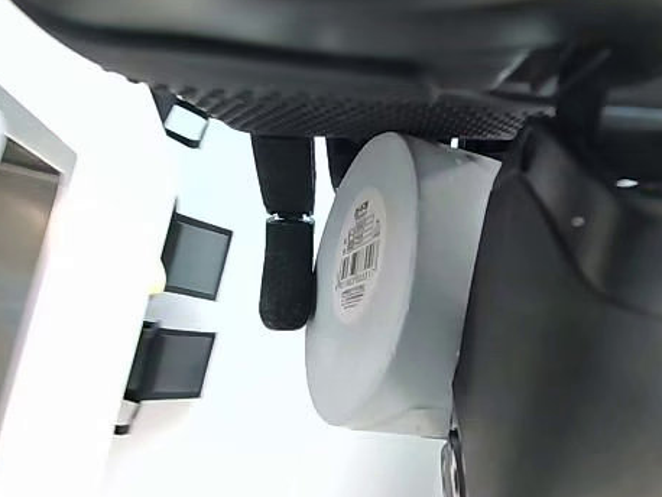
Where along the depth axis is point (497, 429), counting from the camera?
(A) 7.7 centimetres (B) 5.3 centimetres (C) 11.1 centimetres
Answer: B
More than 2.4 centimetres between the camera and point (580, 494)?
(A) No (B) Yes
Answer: B
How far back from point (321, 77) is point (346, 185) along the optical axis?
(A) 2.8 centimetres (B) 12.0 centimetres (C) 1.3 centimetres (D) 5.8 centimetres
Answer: D
